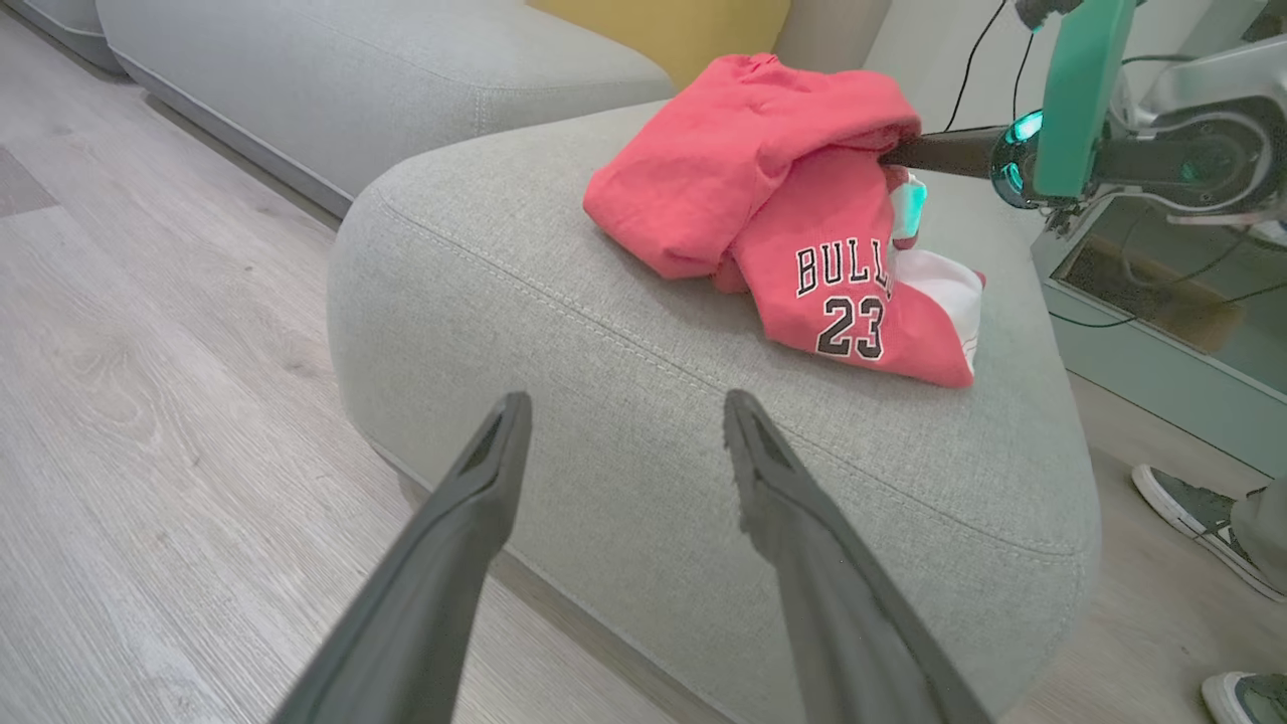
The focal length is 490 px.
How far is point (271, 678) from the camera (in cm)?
38.0
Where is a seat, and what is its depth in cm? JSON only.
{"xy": [623, 421], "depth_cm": 27.7}
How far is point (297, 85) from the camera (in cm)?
71.3
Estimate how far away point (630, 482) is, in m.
0.29
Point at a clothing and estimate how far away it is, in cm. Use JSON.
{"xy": [793, 201], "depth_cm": 26.4}
